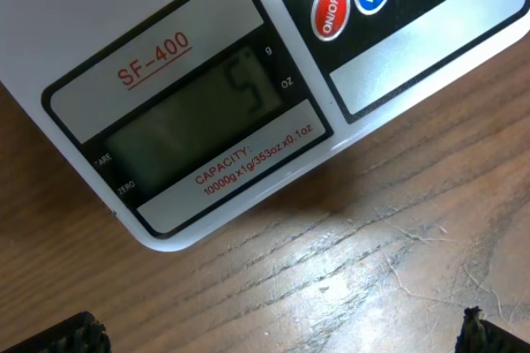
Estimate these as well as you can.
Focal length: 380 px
Input: how wide would u say the display @ (181,133) is
Answer in inches. Tell me briefly.
Output: Approximately 0.8 inches.
Input: So how far away from us is the display @ (181,133) in this picture in inches? Tell me briefly.
Output: The display @ (181,133) sits about 4.5 inches away.
Input: Along the viewing direction, how far away is the scale @ (196,97) in inches? Tell me briefly.
Output: Estimated at 4.4 inches.
